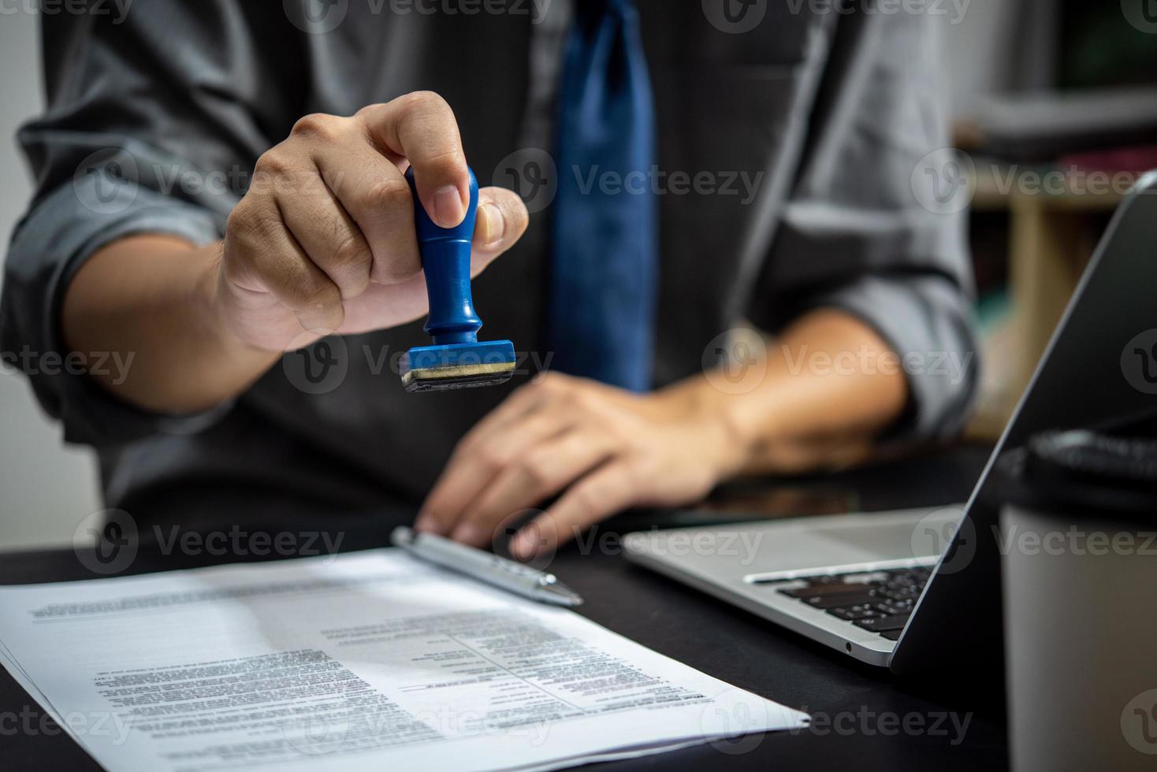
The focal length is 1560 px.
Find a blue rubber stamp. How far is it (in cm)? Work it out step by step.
Pixel: (452, 312)
Edges: (411, 168), (459, 386)
Span in pixels = sqrt((459 - 411)^2 + (386 - 168)^2) = 223 px
Physical span ≈ 8.9 cm
Distance = focal length * physical span / span in pixels = 1560 * 8.9 / 223 = 62.3 cm
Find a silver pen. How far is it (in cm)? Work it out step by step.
Pixel: (485, 568)
Edges: (390, 533), (580, 600)
Span in pixels = sqrt((580 - 390)^2 + (600 - 533)^2) = 201 px
Physical span ≈ 9.7 cm
Distance = focal length * physical span / span in pixels = 1560 * 9.7 / 201 = 75.3 cm
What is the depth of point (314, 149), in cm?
64.0
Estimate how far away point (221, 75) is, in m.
0.949
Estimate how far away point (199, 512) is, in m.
1.077
